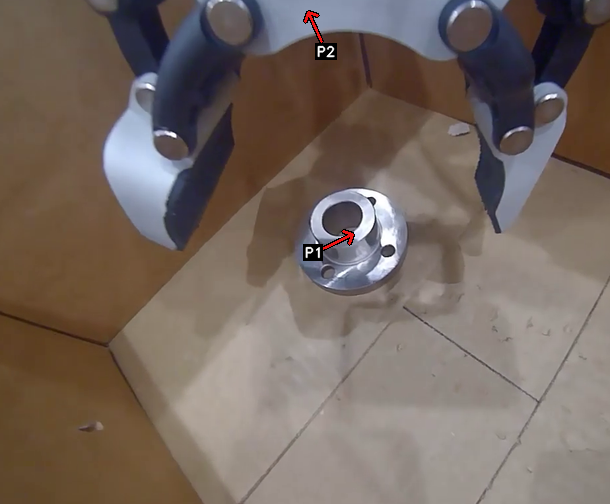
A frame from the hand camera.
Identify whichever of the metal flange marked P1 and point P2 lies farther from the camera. the metal flange marked P1
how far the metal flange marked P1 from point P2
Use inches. 3.4 inches
